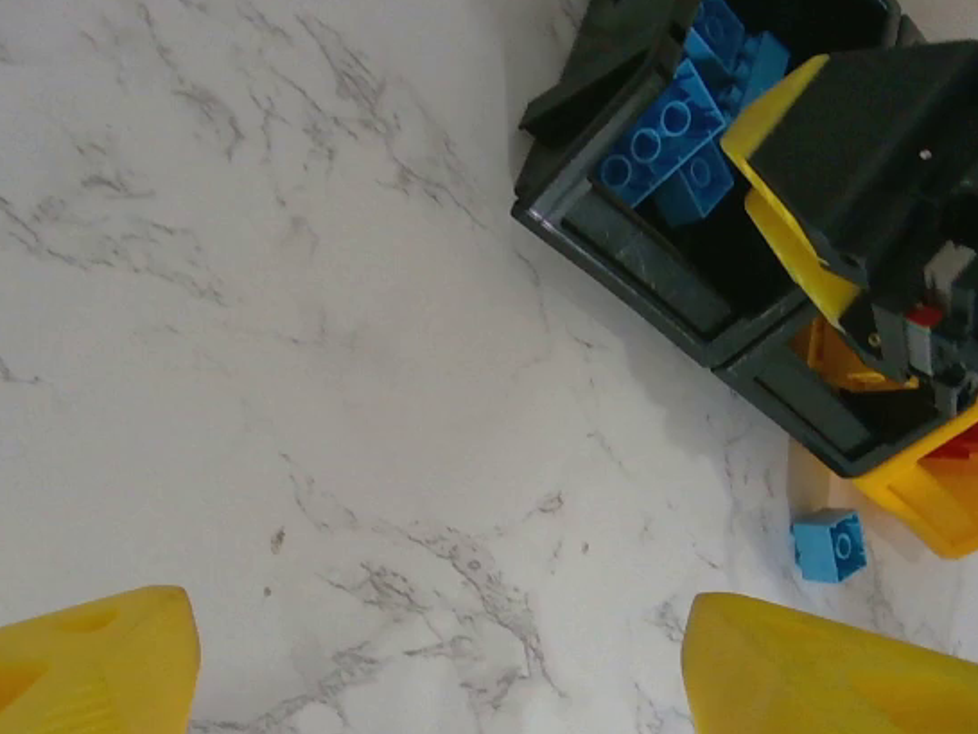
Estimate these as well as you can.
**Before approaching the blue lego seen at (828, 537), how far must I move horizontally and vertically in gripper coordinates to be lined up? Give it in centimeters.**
right: 19.6 cm and down: 16.0 cm

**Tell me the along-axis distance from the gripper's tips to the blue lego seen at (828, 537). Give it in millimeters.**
about 212 mm

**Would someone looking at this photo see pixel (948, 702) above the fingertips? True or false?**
false

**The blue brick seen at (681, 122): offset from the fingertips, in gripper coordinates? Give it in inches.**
right: 3.7 in, up: 1.3 in and forward: 9.3 in

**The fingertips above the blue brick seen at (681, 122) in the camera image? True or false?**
false

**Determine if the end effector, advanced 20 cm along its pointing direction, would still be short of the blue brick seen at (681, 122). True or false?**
true

